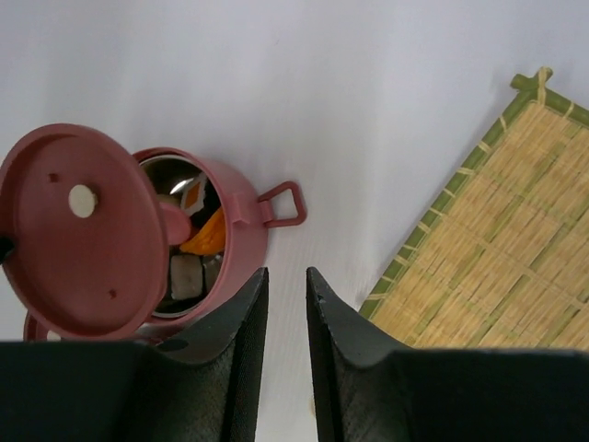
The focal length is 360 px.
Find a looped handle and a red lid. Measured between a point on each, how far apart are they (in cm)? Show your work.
Looped handle: pixel (285, 186), depth ≈ 31.7 cm
Red lid: pixel (86, 266), depth ≈ 23.9 cm
Difference in the image plane ≈ 14.5 cm
Depth difference = 31.7 − 23.9 = 7.8 cm
Straight-line distance = √(difference in the image plane² + depth difference²) = √(14.5² + 7.8²) = 16.5 cm
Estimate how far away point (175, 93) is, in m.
0.367
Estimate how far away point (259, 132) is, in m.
0.331
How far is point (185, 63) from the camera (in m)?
0.364
